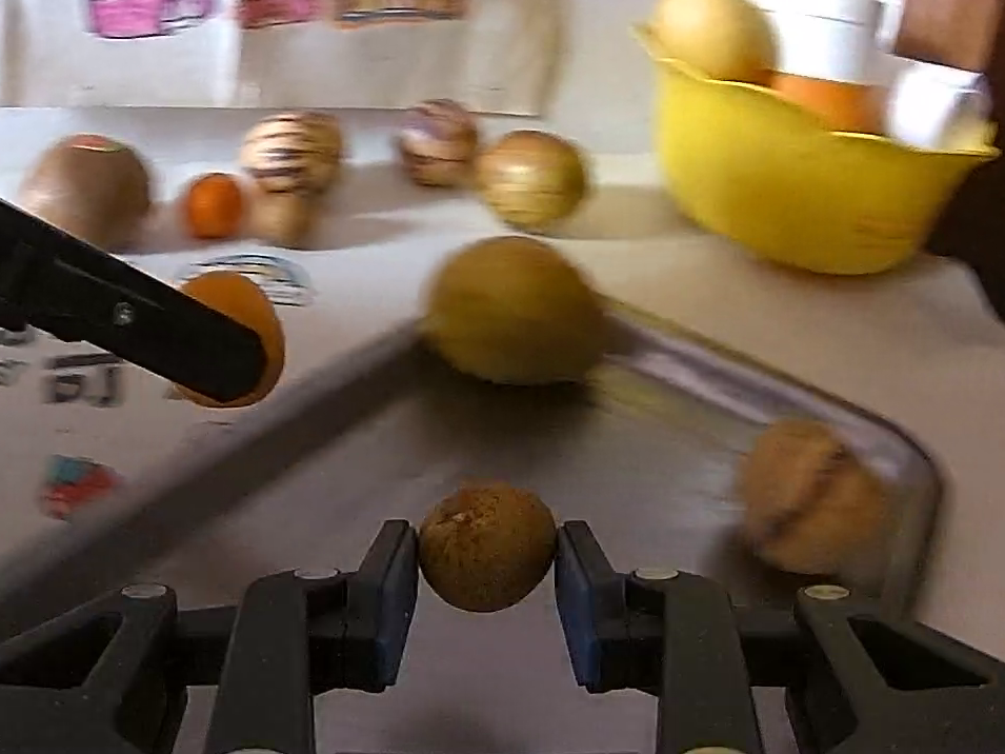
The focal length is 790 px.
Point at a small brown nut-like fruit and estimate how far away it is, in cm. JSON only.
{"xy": [485, 541], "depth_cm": 13.8}
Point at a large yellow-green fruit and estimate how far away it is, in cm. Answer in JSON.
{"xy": [508, 309], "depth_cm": 26.3}
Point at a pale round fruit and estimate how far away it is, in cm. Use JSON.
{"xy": [707, 28], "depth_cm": 34.9}
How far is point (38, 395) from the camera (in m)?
0.251
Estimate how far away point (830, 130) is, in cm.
32.8
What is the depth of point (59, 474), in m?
0.224
